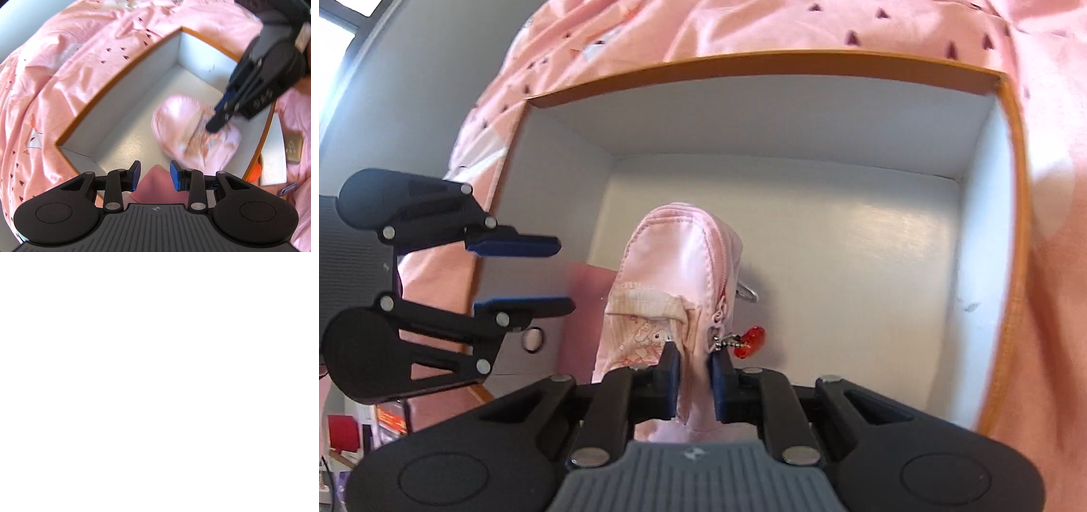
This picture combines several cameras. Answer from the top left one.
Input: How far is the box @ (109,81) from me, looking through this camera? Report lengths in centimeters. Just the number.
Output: 17.4
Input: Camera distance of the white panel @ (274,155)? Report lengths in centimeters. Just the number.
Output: 21.4
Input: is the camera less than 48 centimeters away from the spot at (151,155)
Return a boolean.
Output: true
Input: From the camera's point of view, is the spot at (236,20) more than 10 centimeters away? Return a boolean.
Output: true
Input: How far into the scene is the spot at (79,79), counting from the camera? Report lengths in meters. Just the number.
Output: 0.288
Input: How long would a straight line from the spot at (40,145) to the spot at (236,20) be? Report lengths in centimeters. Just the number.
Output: 54.7
